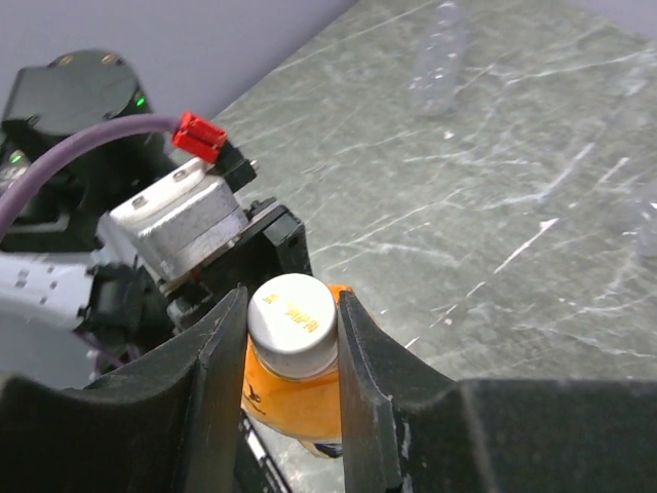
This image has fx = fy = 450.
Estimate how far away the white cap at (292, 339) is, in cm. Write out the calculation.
Real size ~ 3.5 cm
Edges: (290, 274), (294, 379)
Size in pixels = sqrt((294 - 290)**2 + (379 - 274)**2) = 105 px
Depth = focal length * real size / size in pixels = 450 * 3.5 / 105 = 15.0 cm
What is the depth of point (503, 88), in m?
0.613
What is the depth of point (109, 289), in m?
0.499
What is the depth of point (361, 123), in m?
0.664
